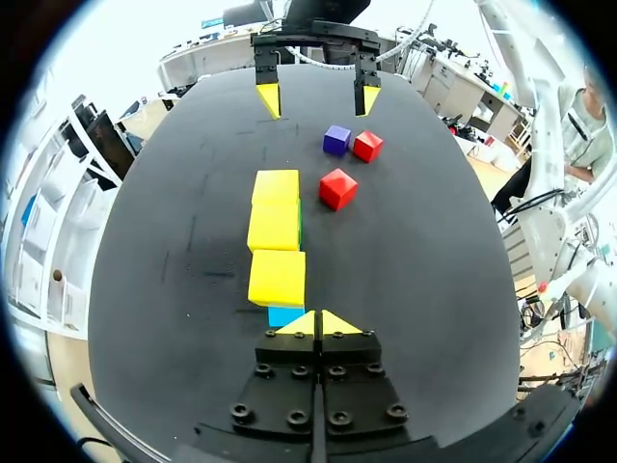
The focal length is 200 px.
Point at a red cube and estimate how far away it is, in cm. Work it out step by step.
Location: (337, 187)
Edges: (324, 201), (349, 176)
Apparent size = sqrt((349 - 324)^2 + (201 - 176)^2) = 35 px
True size ≈ 4.1 cm
Distance = focal length * true size / apparent size = 200 * 4.1 / 35 = 23.4 cm
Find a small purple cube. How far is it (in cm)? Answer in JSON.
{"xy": [337, 137], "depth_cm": 25.1}
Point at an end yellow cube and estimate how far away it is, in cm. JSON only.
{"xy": [275, 185], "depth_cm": 13.9}
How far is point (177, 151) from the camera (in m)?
0.275
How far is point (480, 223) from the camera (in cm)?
24.6
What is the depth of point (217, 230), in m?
0.217
